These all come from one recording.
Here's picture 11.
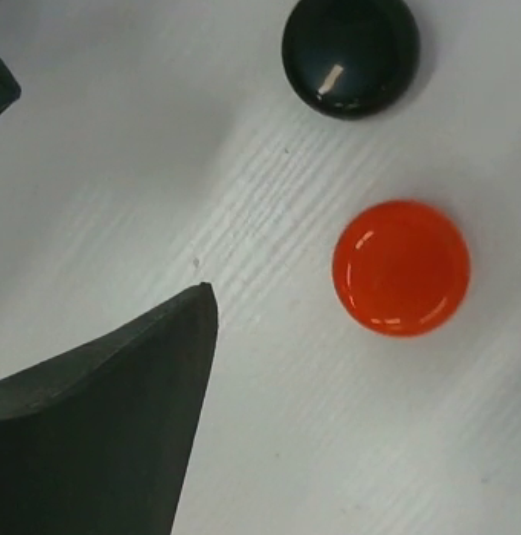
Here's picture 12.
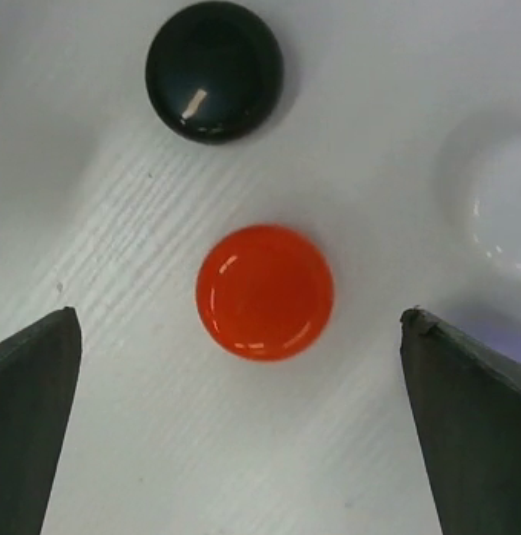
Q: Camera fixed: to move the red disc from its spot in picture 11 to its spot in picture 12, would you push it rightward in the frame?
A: No.
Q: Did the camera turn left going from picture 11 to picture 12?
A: No.
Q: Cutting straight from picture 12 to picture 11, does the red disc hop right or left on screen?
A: Right.
